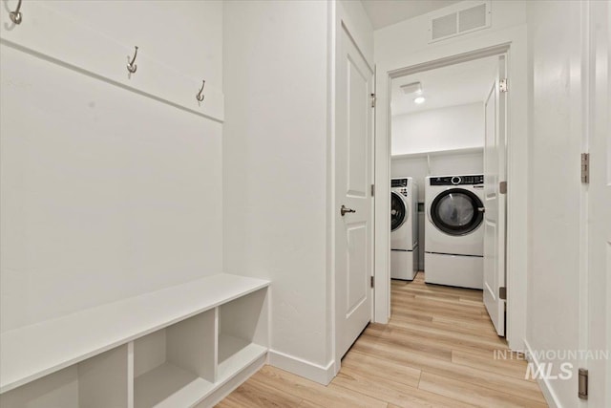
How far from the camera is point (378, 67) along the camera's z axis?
7.17ft

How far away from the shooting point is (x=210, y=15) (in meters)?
1.73

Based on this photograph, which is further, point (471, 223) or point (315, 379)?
point (471, 223)

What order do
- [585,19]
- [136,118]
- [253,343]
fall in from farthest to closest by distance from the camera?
[253,343] > [136,118] > [585,19]

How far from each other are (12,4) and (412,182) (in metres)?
3.69

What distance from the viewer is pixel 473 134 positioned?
383cm

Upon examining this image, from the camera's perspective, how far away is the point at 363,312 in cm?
201

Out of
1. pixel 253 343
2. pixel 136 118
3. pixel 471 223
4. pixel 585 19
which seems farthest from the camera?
pixel 471 223

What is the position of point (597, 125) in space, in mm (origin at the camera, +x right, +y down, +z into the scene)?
(988, -265, 922)

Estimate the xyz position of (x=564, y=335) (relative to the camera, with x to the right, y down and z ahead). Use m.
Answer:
(1.04, 0.53, 1.09)

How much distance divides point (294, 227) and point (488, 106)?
2097 millimetres

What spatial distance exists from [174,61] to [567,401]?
7.85ft

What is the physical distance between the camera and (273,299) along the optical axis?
1562 millimetres

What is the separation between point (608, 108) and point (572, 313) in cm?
74

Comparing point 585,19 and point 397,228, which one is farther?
point 397,228

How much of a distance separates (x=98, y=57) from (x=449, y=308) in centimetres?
302

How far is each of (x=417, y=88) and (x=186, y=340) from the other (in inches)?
135

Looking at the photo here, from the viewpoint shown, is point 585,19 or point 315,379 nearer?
point 585,19

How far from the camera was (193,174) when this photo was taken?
1605 mm

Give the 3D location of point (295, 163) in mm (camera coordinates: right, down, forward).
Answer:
(-55, -222, 1507)

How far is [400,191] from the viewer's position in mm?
3533

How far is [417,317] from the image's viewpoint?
2.29 metres

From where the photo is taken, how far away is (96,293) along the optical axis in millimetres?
1171
